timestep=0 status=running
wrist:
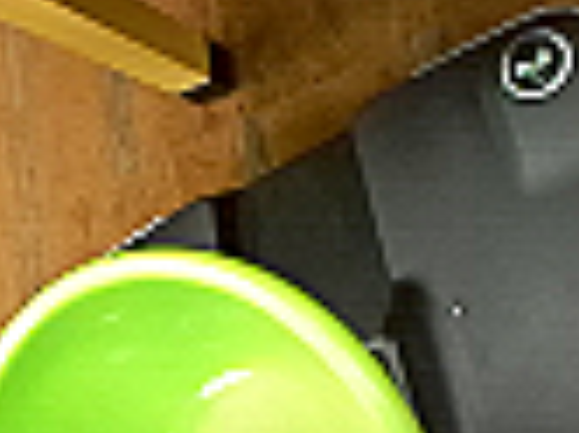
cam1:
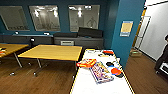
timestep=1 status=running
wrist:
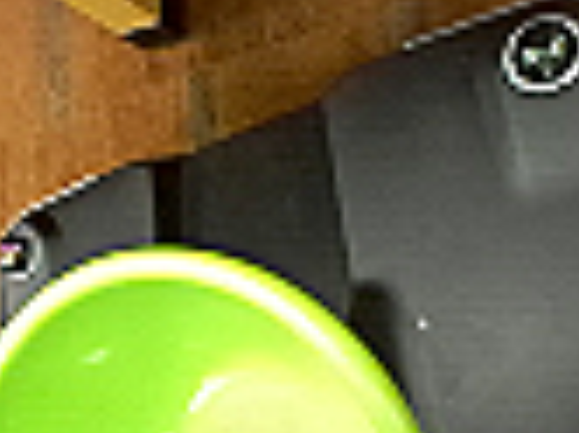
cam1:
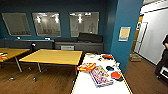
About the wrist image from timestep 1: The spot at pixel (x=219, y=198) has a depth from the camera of 61 centimetres.
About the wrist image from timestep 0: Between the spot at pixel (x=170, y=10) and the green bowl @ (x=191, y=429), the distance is 110 centimetres.
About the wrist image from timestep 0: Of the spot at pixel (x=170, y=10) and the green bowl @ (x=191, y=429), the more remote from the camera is the spot at pixel (x=170, y=10).
